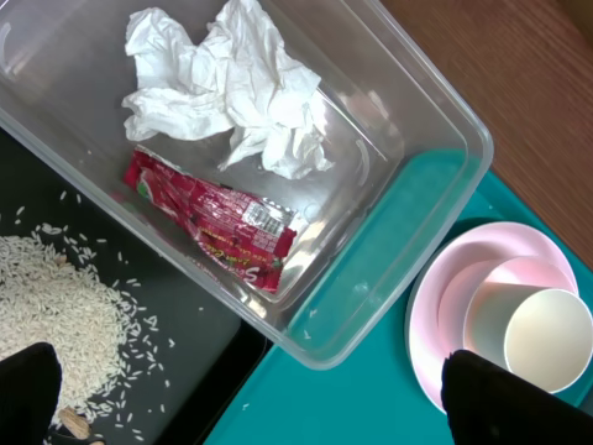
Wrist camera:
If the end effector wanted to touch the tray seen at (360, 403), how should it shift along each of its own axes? The TCP reaches the tray seen at (360, 403) after a tool-frame translation of 3.7 inches right, 9.0 inches down and 7.0 inches forward.
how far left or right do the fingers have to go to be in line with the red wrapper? Best guess: 0.6 inches left.
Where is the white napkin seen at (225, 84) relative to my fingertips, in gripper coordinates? Go 0.7 inches left, 1.5 inches up and 8.0 inches forward.
